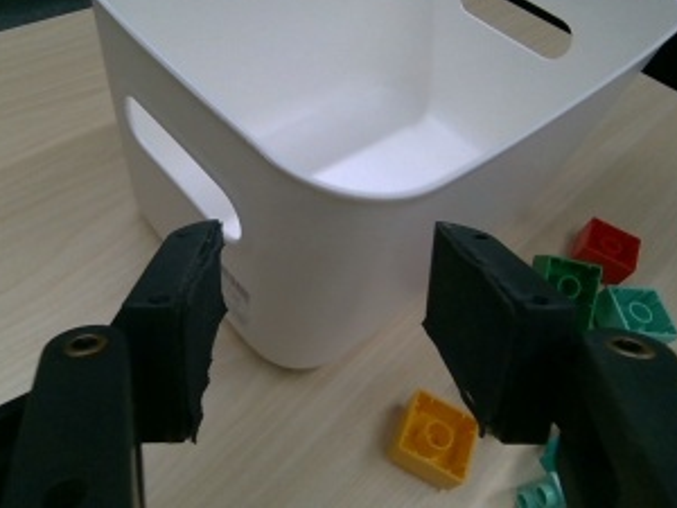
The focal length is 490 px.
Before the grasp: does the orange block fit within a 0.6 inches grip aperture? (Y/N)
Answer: N.
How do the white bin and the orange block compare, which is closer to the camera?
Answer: The orange block.
